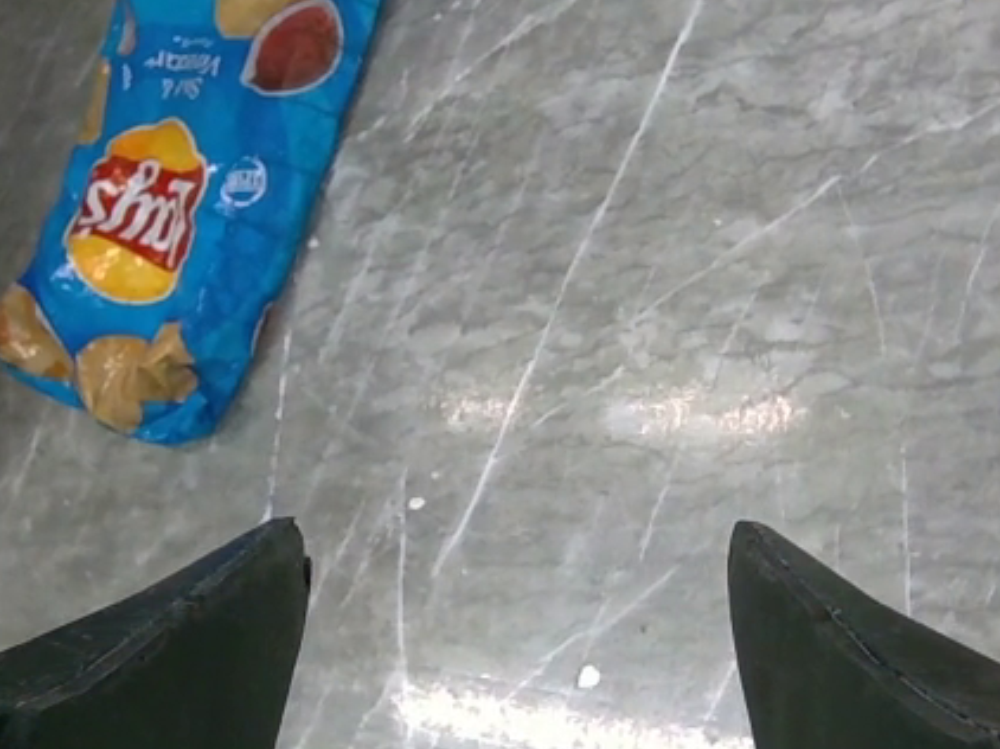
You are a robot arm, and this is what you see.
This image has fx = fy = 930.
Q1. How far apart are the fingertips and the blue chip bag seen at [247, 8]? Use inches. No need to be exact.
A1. Around 16 inches, I'd say.

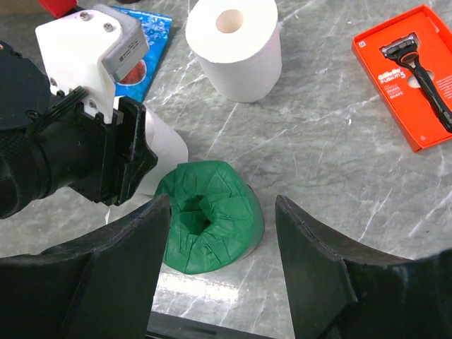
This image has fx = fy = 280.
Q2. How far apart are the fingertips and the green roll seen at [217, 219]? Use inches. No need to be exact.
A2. Around 5 inches, I'd say.

